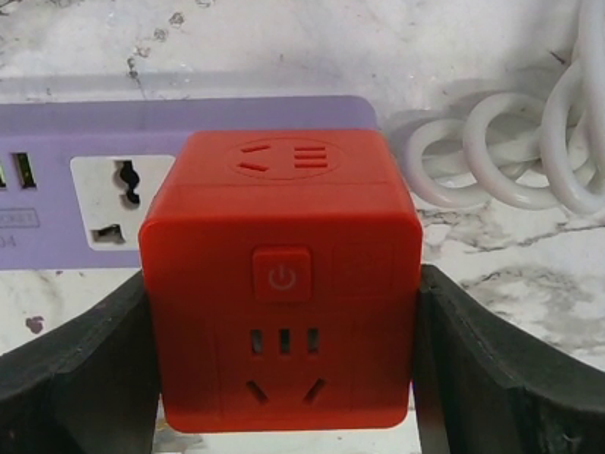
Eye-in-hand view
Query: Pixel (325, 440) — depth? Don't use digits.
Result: twenty-eight centimetres
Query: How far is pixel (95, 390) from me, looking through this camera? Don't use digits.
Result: nine centimetres
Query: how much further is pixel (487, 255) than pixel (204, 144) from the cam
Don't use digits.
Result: seven centimetres
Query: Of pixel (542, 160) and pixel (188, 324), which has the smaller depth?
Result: pixel (188, 324)
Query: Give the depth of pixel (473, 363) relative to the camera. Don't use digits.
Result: nine centimetres
